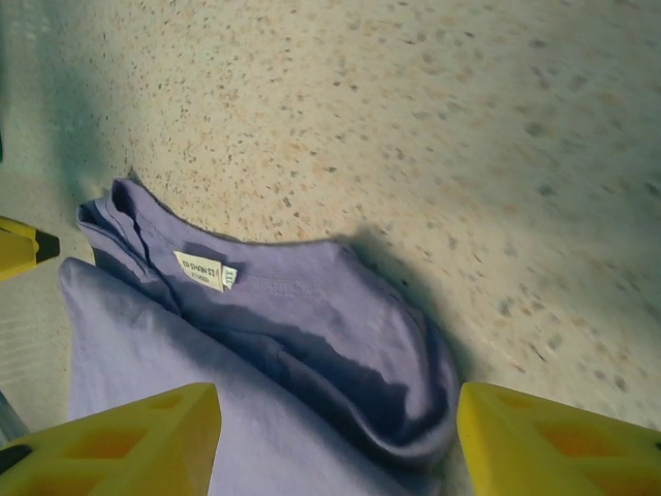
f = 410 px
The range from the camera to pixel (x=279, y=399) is 0.154 m.
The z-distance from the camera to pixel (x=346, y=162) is 0.153 m.
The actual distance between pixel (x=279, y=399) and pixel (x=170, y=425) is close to 0.088 m.
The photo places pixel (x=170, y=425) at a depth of 0.070 m.
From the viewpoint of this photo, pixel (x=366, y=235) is 0.151 m away.
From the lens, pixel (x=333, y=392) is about 0.152 m away.
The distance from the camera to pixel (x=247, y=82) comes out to 0.183 m.
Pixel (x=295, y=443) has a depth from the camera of 0.143 m.
